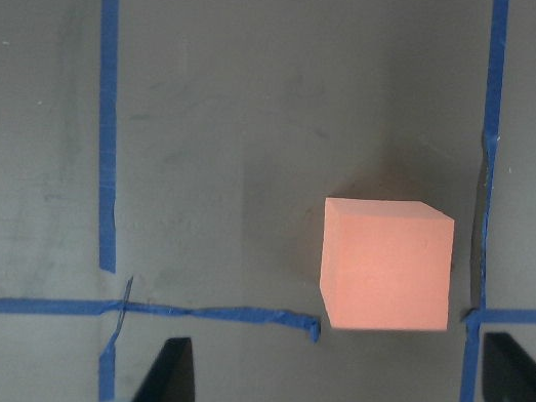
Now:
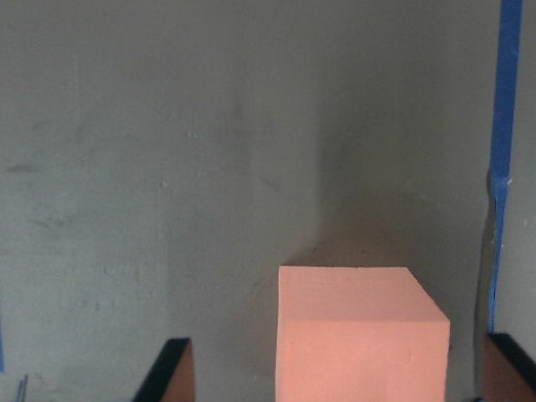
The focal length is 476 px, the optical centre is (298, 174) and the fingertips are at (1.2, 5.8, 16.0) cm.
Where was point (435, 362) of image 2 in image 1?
[443, 249]
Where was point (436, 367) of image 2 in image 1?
[444, 253]
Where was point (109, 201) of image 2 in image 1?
[202, 144]
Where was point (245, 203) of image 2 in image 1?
[302, 149]
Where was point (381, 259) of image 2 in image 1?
[402, 195]
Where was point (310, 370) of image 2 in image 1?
[356, 251]
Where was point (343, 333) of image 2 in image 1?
[380, 225]
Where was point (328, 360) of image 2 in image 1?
[369, 244]
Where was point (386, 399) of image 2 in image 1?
[409, 274]
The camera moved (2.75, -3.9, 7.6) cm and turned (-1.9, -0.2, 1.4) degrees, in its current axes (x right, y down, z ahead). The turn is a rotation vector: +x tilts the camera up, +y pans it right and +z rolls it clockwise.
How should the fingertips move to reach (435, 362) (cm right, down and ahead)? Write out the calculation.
Match in image 1: (443, 249)
Lens distortion: small
With the camera's turn undone = (443, 249) rotated by (1.9, 0.2, -1.4) degrees = (446, 229)
Parallax in y = 229 - 362 = -133 px
Pixels from centre = 229 - 174 = 55 px
Depth = (focal length × move down - pixels from centre × move ahead) / parallax = (476 × (-3.9) - 55 × 7.6) / (-133) = (-1856.4 - 418) / (-133) = -2274.4 / (-133) = 17.1 cm
Right of the camera = (x - centre x) × depth / focal length = (435 - 298) × 17.1 / 476 = 4.9 cm
Down from the camera = (y - centre y) × depth / focal length = (362 - 174) × 17.1 / 476 = 6.8 cm
From the fingertips = (right, down, depth) - fingertips = (4.9, 6.8, 17.1) - (1.2, 5.8, 16.0) = (3.7, 1.0, 1.1) cm
Between the fingers? maybe
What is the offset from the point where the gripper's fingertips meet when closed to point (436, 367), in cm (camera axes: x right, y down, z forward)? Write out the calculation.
Match in image 1: (444, 253)
Lens distortion: small
With the camera's turn undone = (444, 253) rotated by (1.9, 0.2, -1.4) degrees = (447, 233)
Parallax in y = 233 - 367 = -134 px
Pixels from centre = 233 - 174 = 59 px
Depth = (focal length × move down - pixels from centre × move ahead) / parallax = (476 × (-3.9) - 59 × 7.6) / (-134) = (-1856.4 - 448.4) / (-134) = -2304.8 / (-134) = 17.2 cm
Right of the camera = (x - centre x) × depth / focal length = (436 - 298) × 17.2 / 476 = 5.0 cm
Down from the camera = (y - centre y) × depth / focal length = (367 - 174) × 17.2 / 476 = 7.0 cm
From the fingertips = (right, down, depth) - fingertips = (5.0, 7.0, 17.2) - (1.2, 5.8, 16.0) = (3.8, 1.2, 1.2) cm
Between the fingers? maybe
